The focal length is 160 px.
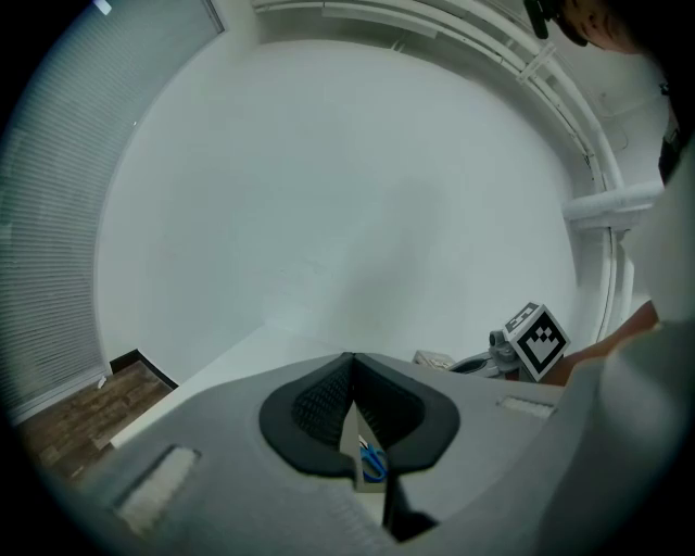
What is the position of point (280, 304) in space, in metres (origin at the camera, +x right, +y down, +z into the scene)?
(-0.269, 0.114, 0.610)

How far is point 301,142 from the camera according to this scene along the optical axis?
55.6 cm

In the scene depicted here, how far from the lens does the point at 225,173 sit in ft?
1.807

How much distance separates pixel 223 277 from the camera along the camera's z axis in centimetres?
59.0

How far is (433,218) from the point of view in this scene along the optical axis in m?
0.591

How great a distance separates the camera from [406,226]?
0.593m

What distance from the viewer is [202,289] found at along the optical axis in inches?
23.19

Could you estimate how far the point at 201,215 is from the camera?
22.12 inches

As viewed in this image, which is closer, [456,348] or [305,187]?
[305,187]

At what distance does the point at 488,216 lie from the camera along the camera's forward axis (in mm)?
593

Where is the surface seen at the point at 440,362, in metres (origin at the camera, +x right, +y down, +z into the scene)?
(0.361, 0.344, 0.559)

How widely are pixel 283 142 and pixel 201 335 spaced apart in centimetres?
95.4

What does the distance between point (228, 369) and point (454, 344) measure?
843mm

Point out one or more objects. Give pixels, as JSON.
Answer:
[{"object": "scissors", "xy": [374, 465]}]

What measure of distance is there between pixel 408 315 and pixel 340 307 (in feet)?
0.899

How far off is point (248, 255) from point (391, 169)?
0.663m
